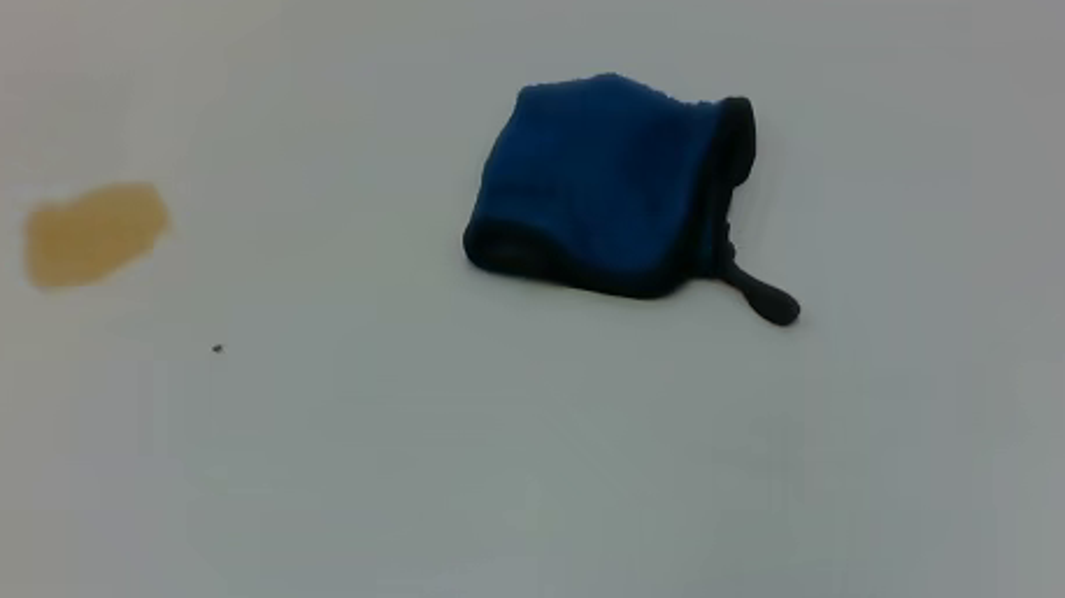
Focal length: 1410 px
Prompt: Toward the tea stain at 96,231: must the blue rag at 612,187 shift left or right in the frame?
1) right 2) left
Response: 2)

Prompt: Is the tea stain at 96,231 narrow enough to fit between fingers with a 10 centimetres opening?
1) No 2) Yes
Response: 2)

